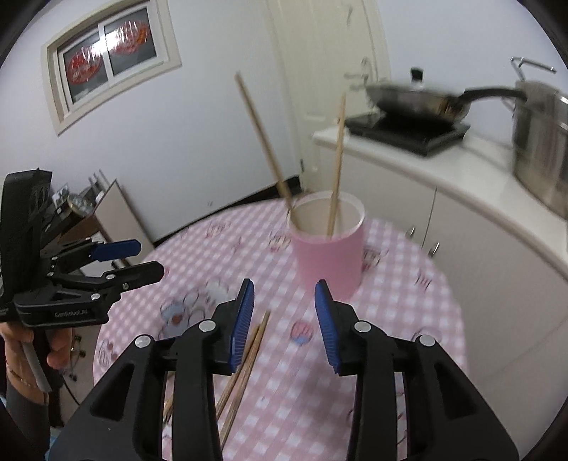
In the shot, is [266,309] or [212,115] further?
[212,115]

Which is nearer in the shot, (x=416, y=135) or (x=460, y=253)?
(x=460, y=253)

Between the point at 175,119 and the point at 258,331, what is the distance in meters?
1.506

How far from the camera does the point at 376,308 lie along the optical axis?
0.237m

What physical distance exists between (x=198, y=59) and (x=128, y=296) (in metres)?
1.519

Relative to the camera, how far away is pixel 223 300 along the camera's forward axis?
0.292 metres

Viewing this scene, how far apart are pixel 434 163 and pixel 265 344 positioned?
1.453 feet

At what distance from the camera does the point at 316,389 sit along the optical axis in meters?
0.178

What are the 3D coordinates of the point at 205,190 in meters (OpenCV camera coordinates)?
(-0.602, -0.312, 1.609)

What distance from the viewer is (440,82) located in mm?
497

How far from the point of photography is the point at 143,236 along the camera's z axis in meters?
1.354

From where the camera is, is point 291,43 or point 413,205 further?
point 291,43

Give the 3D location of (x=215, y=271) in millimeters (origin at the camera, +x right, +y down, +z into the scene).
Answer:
(-110, 65, 343)

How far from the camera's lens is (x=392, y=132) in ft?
1.365

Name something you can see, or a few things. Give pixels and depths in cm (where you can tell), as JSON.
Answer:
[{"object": "checked table", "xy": [408, 319], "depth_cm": 21.2}, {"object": "window", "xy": [110, 57]}]

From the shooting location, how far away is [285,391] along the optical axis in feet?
0.597

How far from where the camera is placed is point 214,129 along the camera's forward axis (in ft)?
4.606

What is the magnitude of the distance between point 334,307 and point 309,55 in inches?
56.11
